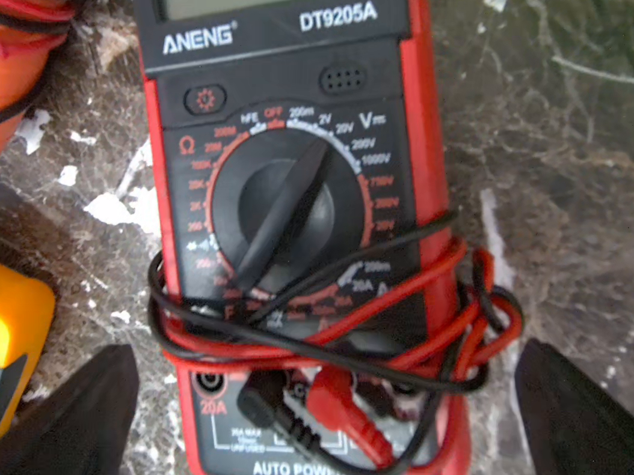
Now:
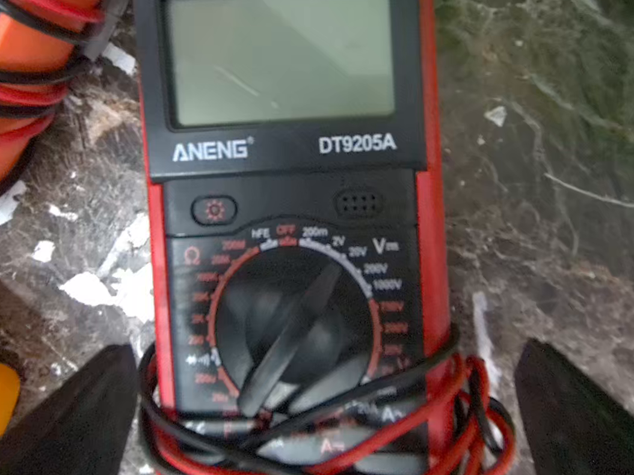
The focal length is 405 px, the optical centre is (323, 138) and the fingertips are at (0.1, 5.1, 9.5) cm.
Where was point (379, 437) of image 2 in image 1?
[373, 305]
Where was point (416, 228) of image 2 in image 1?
[402, 99]
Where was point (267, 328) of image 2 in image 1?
[258, 209]
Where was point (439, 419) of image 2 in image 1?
[437, 297]
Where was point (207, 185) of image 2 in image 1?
[196, 75]
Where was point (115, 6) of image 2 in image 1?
out of view
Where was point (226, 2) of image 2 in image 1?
out of view
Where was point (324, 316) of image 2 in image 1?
[312, 194]
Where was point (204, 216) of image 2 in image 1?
[195, 106]
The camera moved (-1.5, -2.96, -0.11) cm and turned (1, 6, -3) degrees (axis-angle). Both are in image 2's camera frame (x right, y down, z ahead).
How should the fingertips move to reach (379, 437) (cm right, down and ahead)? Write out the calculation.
In image 1: (373, 305)
Lens distortion: small
Corrected for the turn = (373, 305) rotated by (-1, -6, 3) degrees = (322, 314)
Parallax in y = 314 − 437 = -123 px
Pixels from centre = 314 − 138 = 176 px
Depth = (focal length × move down − pixels from centre × move ahead) / parallax = (405 × (-2.96) − 176 × (-0.11)) / (-123) = (-1198.8 − (-19.36)) / (-123) = -1179.44 / (-123) = 9.6 cm
Right of the camera ≈ 1.3 cm
Down from the camera ≈ 6.6 cm
From the fingertips = (right, down, depth) − fingertips = (1.3, 6.6, 9.6) − (0.1, 5.1, 9.5) = (1.2, 1.5, 0.1) cm
Between the fingers? maybe
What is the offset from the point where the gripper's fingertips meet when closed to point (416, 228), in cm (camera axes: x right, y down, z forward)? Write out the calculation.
In image 1: (402, 99)
Lens distortion: small
Corrected for the turn = (402, 99) rotated by (-1, -6, 3) degrees = (360, 110)
Parallax in y = 110 − 228 = -118 px
Pixels from centre = 110 − 138 = -28 px
Depth = (focal length × move down − pixels from centre × move ahead) / parallax = (405 × (-2.96) − (-28) × (-0.11)) / (-118) = (-1198.8 − 3.08) / (-118) = -1201.88 / (-118) = 10.2 cm
Right of the camera ≈ 2.3 cm
Down from the camera ≈ 2.1 cm
From the fingertips = (right, down, depth) − fingertips = (2.3, 2.1, 10.2) − (0.1, 5.1, 9.5) = (2.2, -3.0, 0.7) cm
Between the fingers? no
